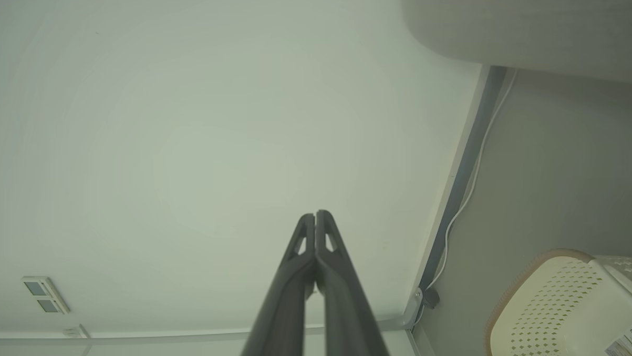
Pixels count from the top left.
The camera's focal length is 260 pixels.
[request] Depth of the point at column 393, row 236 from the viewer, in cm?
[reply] 84.2 centimetres
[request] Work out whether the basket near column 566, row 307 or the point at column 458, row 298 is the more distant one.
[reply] The point at column 458, row 298
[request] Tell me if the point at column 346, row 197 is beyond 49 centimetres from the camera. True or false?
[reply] True
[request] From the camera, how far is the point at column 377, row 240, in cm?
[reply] 84.0 centimetres
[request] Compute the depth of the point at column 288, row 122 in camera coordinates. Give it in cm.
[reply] 63.7 centimetres
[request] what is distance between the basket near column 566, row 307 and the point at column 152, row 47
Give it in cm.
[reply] 92.1 centimetres
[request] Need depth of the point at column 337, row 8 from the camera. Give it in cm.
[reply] 54.7 centimetres
